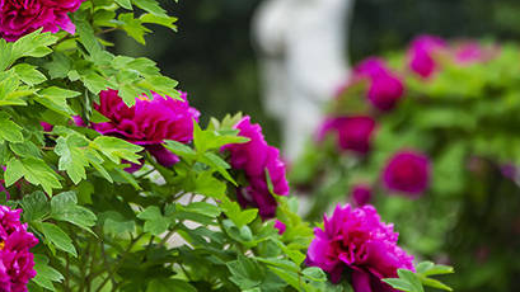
1. depth of the green leaf at (19, 50)
(Unit: cm) Return JSON.
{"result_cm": 168}
2. Need depth of the serrated leaf at (32, 173) from the camera. (Unit: cm) Return JSON.
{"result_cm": 164}
